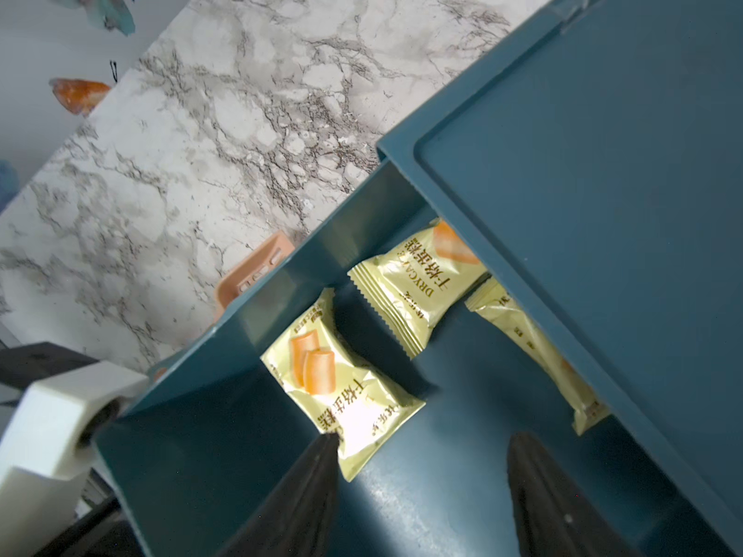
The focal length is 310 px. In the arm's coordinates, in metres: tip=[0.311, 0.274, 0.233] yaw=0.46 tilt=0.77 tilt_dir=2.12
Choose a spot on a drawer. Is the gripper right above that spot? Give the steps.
Drawer: at (474, 410)
Going straight down, the gripper lands at: (429, 425)
Error right in the picture ≈ 0.023 m
Error up in the picture ≈ 0.008 m
Picture right, in the arm's axes = (cos(yaw), sin(yaw)) = (cos(0.46), sin(0.46)) = (0.896, 0.444)
Picture up, in the arm's axes = (-sin(yaw), cos(yaw)) = (-0.444, 0.896)
Move = error right × picture right + error up × picture up = 0.023 × (0.896, 0.444) + 0.008 × (-0.444, 0.896) = (0.017, 0.017) m
Target = tip + move = (0.311, 0.274) + (0.017, 0.017) = (0.328, 0.291) m
Distance to move = √(0.017² + 0.017²) = 0.024 m
Lined up (within 0.02 m)? 0.024 ≥ 0.02, so no
